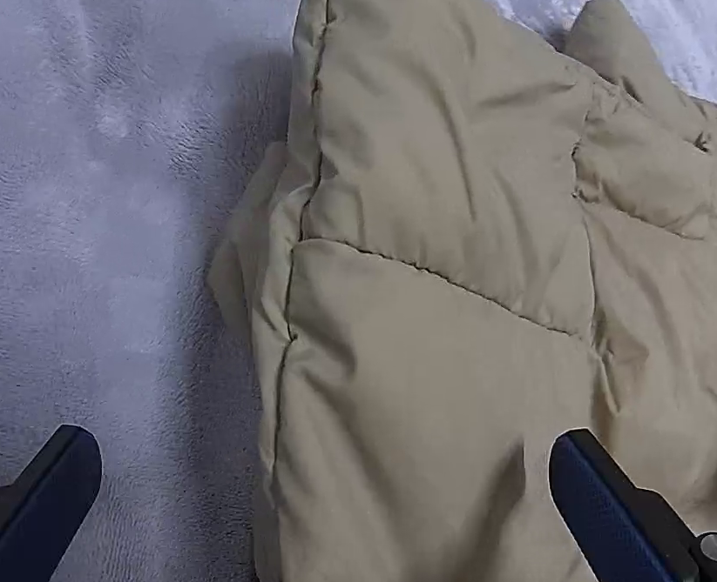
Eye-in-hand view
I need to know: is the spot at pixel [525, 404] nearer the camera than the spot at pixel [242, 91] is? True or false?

True.

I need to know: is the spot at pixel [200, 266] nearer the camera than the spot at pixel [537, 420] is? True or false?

False.

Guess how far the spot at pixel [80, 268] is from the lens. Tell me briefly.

12.5cm from the camera.

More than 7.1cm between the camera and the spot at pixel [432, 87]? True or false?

True.

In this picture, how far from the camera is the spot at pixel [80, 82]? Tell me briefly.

Around 12.5cm.

